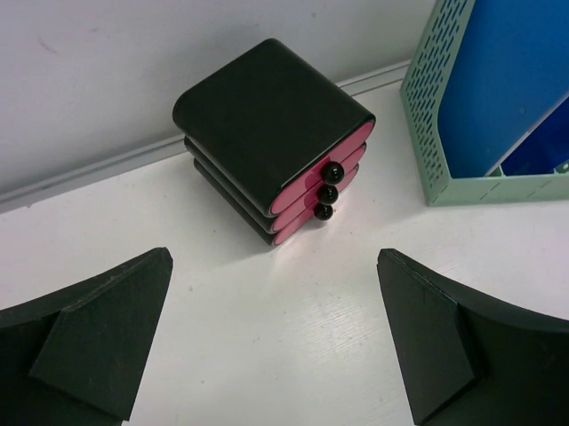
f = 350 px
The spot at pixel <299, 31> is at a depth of 58 cm.
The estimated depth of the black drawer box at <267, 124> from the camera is 42 cm.
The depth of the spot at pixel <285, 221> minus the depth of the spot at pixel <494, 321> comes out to 40 cm.
